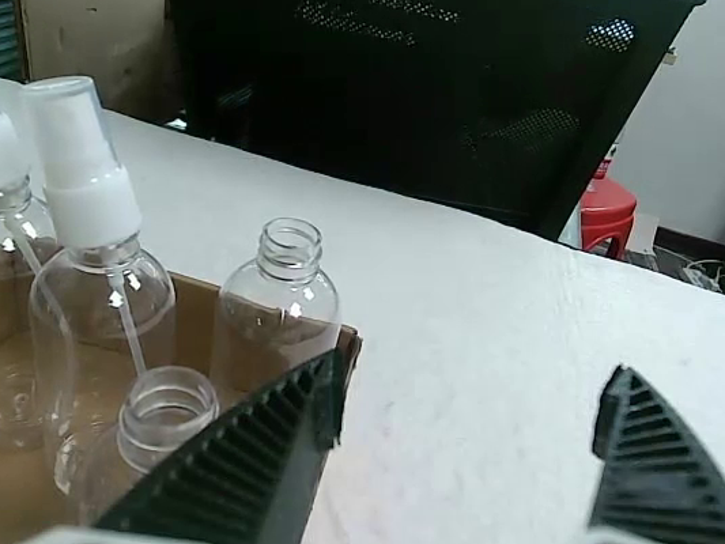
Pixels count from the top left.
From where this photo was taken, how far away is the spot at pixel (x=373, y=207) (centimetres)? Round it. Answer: Looking through the camera, the spot at pixel (x=373, y=207) is about 44 cm away.
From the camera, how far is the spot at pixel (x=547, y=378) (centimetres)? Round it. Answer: In camera coordinates, the spot at pixel (x=547, y=378) has a depth of 33 cm.
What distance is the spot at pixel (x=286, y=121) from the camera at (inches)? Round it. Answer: The spot at pixel (x=286, y=121) appears at a camera distance of 25 in.
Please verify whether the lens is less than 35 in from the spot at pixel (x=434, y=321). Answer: Yes
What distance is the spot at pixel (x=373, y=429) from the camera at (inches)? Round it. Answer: The spot at pixel (x=373, y=429) is at a depth of 11 in.
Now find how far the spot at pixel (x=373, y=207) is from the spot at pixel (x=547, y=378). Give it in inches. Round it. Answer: Taking depth into account, the spot at pixel (x=547, y=378) and the spot at pixel (x=373, y=207) are 7 in apart.
